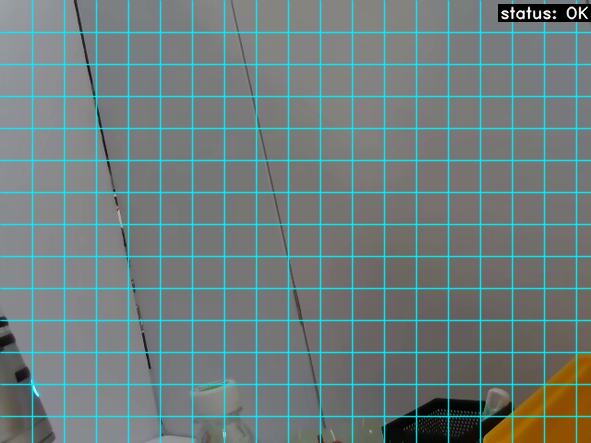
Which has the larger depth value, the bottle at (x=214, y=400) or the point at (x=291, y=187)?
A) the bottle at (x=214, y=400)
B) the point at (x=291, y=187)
B
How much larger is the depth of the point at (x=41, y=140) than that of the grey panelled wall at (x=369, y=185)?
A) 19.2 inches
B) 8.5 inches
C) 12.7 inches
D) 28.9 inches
C
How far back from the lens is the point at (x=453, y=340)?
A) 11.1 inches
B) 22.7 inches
B
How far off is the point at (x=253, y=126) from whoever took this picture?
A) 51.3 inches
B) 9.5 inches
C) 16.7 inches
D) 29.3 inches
D
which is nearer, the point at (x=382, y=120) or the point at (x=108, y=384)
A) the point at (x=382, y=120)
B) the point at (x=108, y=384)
A
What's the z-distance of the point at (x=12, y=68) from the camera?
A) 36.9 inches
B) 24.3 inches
A
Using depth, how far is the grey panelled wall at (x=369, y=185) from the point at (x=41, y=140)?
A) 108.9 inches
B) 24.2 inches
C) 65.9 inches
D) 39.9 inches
B
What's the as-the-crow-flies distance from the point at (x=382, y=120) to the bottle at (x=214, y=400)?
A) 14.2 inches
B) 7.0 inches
A
